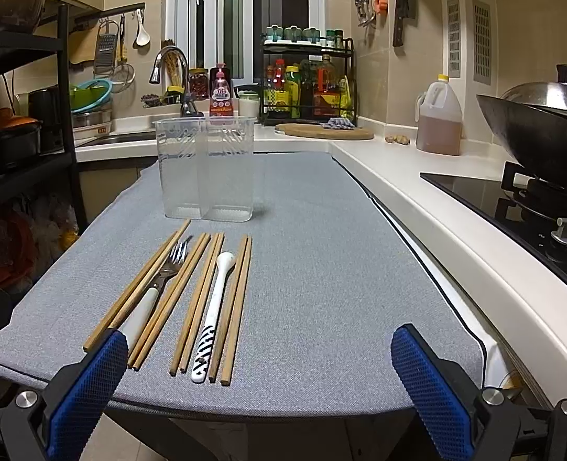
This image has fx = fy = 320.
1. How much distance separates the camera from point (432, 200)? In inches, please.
Estimated at 17.2 inches.
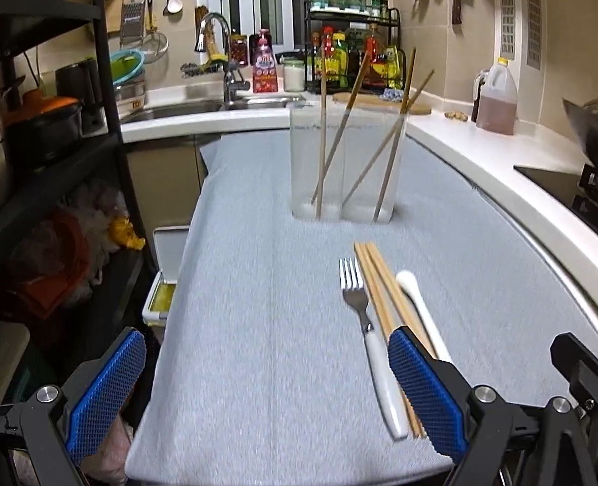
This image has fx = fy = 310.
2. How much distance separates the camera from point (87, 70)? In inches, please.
Estimated at 26.5 inches.
